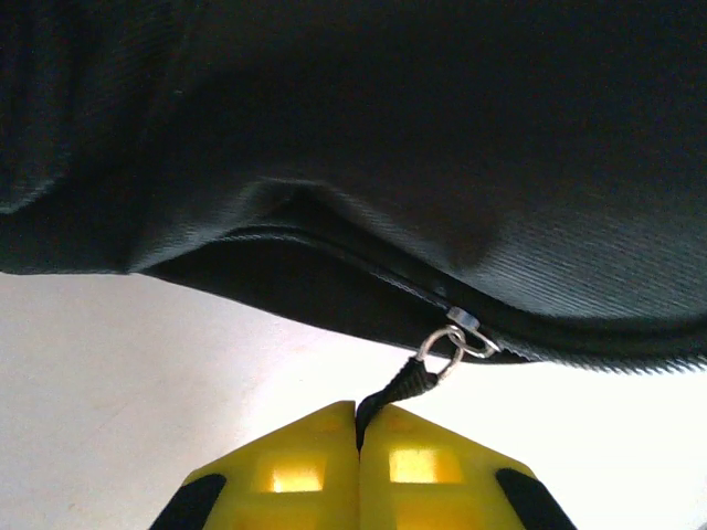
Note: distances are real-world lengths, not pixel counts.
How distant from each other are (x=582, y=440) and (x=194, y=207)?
219mm

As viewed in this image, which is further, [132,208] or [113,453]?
[113,453]

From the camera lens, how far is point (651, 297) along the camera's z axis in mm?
76

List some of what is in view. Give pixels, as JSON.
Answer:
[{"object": "black zipper pull cord", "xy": [408, 387]}, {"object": "bag", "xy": [387, 145]}]

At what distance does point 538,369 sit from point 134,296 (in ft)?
0.561

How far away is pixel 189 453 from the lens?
0.171 m

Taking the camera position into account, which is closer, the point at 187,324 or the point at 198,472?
the point at 198,472

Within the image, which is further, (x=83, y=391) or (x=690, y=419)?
(x=690, y=419)

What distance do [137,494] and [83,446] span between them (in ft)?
0.099

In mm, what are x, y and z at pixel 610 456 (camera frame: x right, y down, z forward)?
(136, 102, 229)

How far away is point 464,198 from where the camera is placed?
0.265 feet

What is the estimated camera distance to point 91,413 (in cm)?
15.6

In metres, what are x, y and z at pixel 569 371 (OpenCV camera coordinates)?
(0.101, 0.050, 0.203)

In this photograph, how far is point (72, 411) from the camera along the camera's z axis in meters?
0.154

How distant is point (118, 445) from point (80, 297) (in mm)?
61

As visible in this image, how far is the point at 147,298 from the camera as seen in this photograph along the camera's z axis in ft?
0.484

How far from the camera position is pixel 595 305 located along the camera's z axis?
8.2cm

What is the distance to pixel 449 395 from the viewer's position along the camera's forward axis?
0.191m
